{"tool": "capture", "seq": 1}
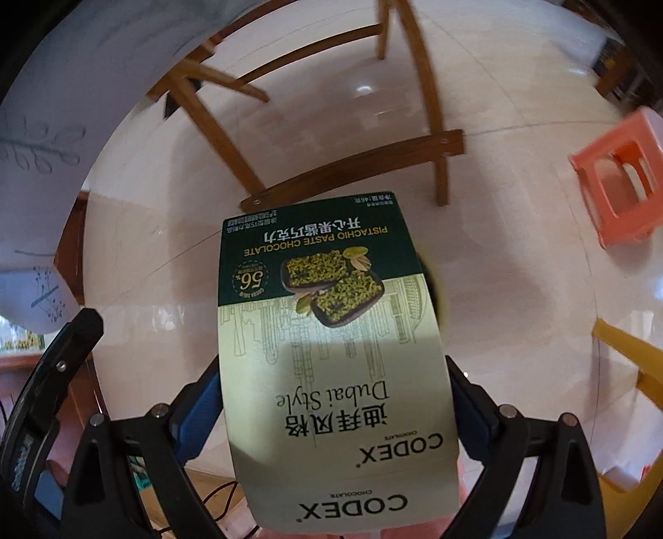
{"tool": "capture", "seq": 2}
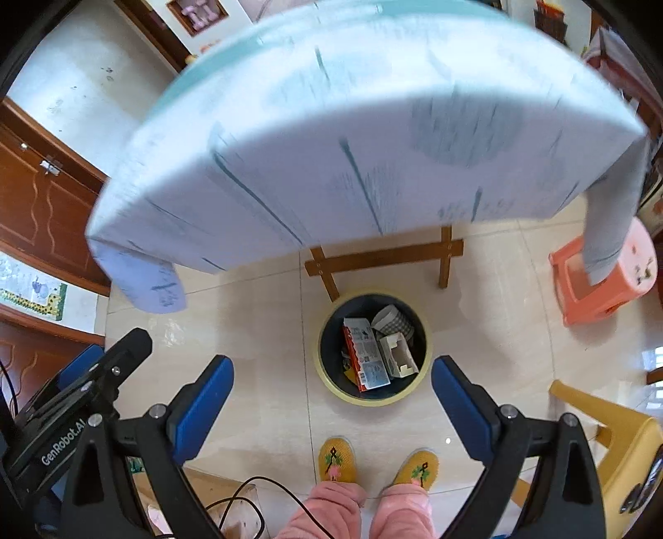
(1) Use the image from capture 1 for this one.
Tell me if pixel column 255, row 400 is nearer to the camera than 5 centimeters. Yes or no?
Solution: No
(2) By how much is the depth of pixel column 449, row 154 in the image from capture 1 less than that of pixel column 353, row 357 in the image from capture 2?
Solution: 20.6 centimeters
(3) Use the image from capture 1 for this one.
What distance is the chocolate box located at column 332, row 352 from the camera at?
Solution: 9.5 centimeters
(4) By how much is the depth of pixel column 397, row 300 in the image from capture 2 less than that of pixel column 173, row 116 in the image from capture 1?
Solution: 29.4 centimeters
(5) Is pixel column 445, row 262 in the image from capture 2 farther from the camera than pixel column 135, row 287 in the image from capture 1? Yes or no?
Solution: No
